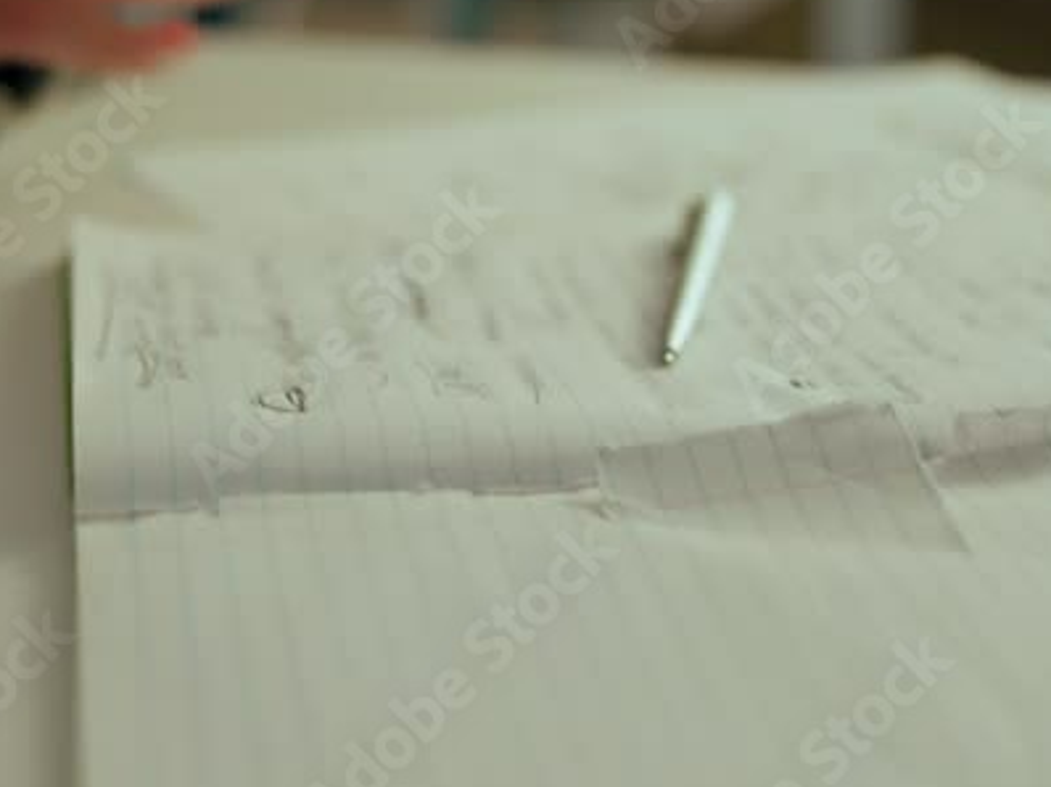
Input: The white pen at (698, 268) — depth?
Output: It's roughly 29.2 inches from the lens.
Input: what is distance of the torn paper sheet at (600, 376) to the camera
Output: Close to 26.8 inches.
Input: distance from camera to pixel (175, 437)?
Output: It's 25.6 inches away.
